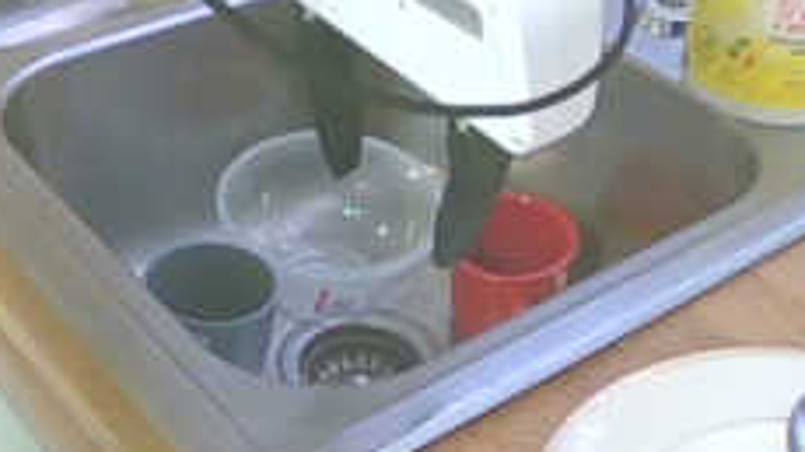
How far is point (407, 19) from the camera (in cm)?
55.9
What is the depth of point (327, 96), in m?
0.654
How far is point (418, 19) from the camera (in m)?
0.553
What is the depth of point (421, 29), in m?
0.554
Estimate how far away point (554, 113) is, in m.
0.520
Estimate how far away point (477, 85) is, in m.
0.535
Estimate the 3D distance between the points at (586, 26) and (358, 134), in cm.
18.5
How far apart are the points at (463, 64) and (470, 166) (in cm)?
5.6
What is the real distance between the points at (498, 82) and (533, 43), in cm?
2.8
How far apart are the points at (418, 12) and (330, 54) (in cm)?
9.2
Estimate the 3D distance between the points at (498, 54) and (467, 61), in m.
0.021
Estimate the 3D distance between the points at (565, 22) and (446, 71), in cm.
6.2
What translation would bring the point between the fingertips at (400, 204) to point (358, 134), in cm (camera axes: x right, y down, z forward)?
-1.9, -3.4, 1.9
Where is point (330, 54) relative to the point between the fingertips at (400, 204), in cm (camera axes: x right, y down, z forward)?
-3.4, -7.0, -2.0
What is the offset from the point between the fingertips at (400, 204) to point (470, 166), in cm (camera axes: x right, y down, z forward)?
2.3, -1.7, -8.0
